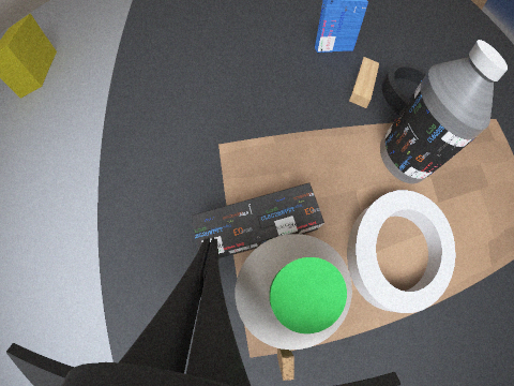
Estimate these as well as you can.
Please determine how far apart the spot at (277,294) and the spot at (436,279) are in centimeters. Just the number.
19.0
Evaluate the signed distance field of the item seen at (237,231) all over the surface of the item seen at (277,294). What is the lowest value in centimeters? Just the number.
0.9
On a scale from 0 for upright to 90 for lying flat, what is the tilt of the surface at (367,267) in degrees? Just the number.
90
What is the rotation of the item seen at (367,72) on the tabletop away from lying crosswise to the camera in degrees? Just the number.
64
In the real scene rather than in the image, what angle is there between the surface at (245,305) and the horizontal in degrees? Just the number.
54
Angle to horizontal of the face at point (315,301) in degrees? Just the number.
0
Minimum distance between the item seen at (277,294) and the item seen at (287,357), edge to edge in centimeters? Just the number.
1.4
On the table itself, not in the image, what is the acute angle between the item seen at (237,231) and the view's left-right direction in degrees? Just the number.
16
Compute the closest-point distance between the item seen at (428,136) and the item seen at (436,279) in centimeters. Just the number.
2.1
